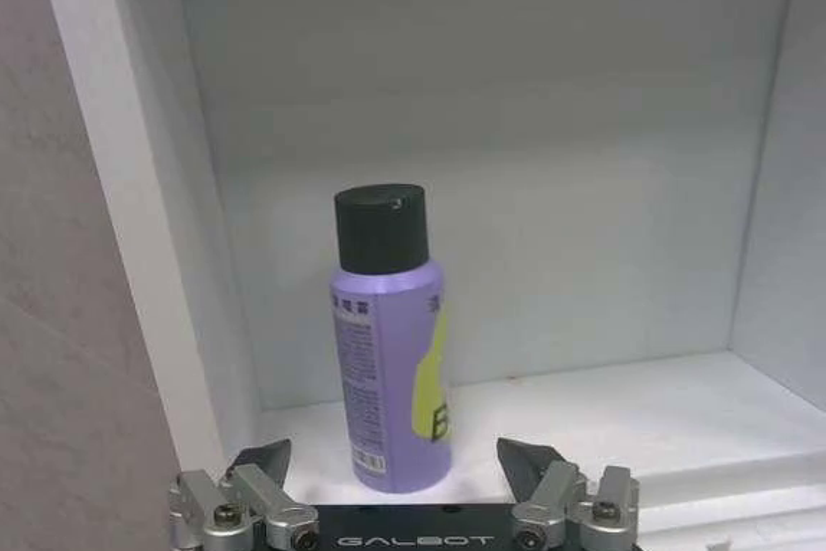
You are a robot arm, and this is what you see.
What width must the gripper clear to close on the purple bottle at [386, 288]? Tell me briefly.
About 4.2 centimeters, judging by the image.
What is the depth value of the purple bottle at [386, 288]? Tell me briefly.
About 20.5 centimeters.
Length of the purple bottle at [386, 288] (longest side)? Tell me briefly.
Looks like 12.3 centimeters.
